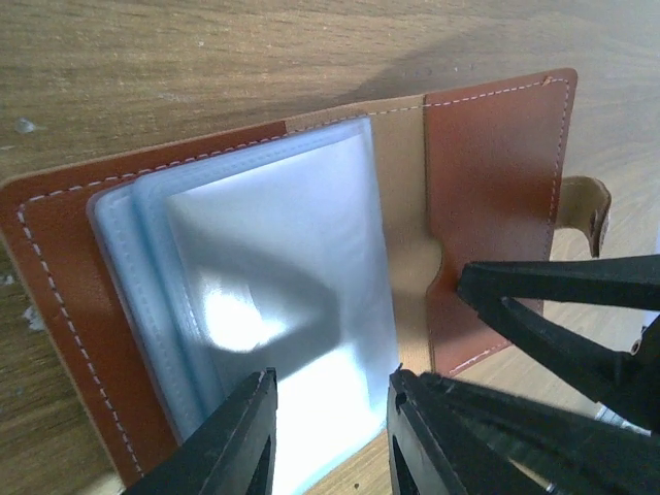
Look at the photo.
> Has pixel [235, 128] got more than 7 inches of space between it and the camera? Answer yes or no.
no
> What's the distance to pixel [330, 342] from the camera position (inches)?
4.4
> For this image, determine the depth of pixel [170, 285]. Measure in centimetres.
7.8
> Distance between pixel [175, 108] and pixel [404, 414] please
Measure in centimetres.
7.6
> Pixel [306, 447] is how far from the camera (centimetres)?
11.6
